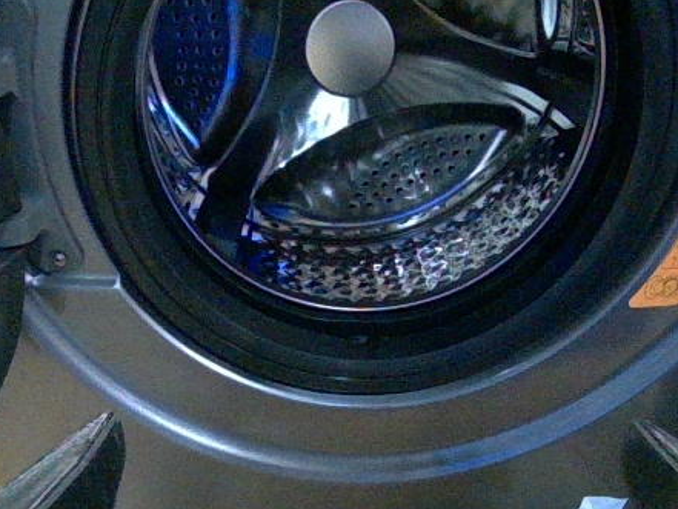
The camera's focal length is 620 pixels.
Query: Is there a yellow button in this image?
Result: no
